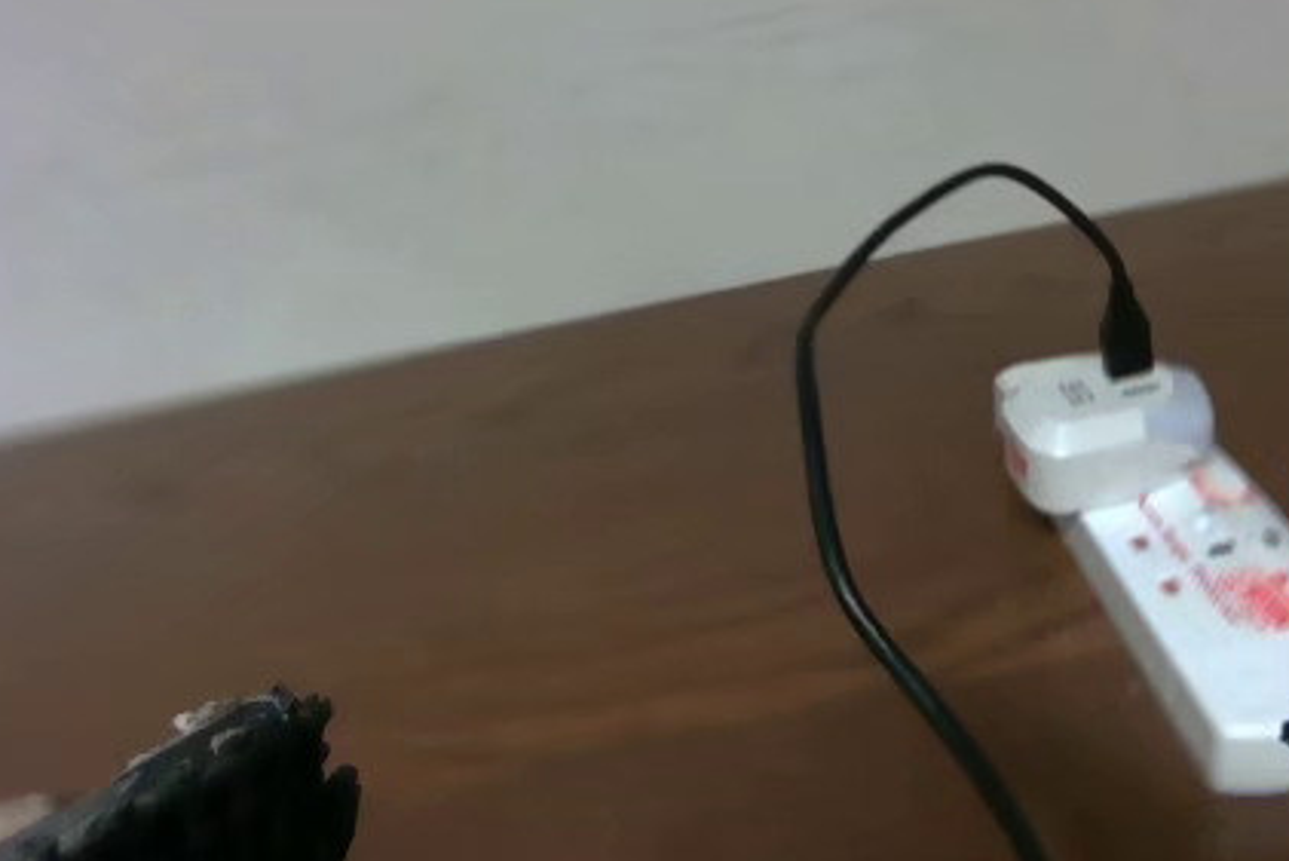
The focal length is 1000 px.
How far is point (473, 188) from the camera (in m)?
0.56
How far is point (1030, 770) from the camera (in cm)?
28.2
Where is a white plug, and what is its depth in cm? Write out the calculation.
Pixel: (1106, 436)
Opposite edges: (1006, 447), (1210, 406)
Size in the image = √((1210 − 1006)² + (447 − 406)²) = 208 px
Physical size ≈ 6.8 cm
Distance = focal length × physical size ÷ size in the image = 1000 × 6.8 ÷ 208 = 32.7 cm
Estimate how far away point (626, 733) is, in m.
0.32
